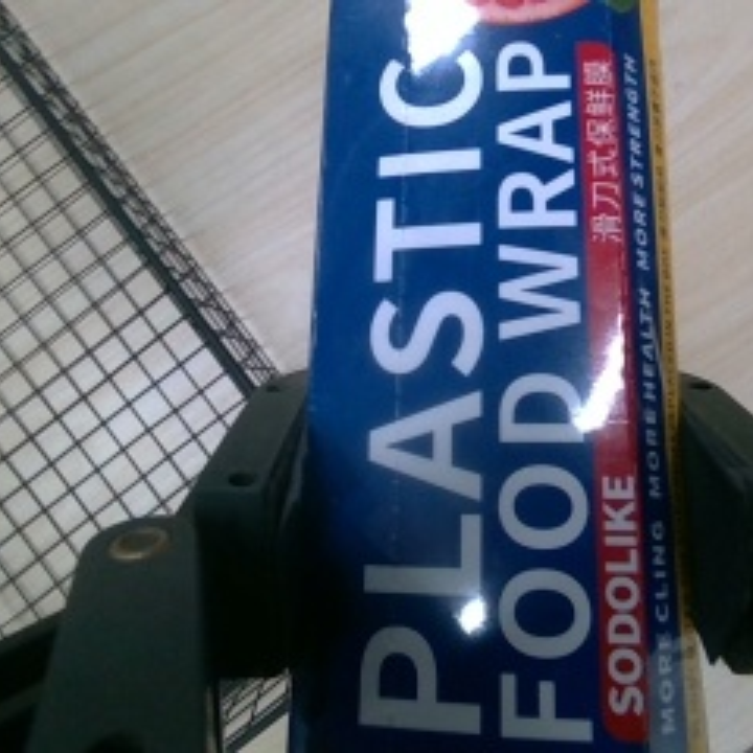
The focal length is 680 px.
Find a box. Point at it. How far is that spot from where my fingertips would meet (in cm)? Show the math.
Where the fingertips would meet: pixel (475, 422), depth: about 11.4 cm
Box: pixel (497, 641), depth: about 7.7 cm
Ahead = object depth - fingertip depth = 7.7 - 11.4 = -3.7 cm
Right of the fingertips: about -0.1 cm
Down from the fingertips: about 2.2 cm
Total distance = sqrt(ahead^2 + right^2 + down^2) = sqrt((-3.7)^2 + (-0.1)^2 + 2.2^2) = 4.3 cm
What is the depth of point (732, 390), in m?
0.270
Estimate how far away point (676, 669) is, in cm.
7.6
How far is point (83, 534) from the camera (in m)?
0.264
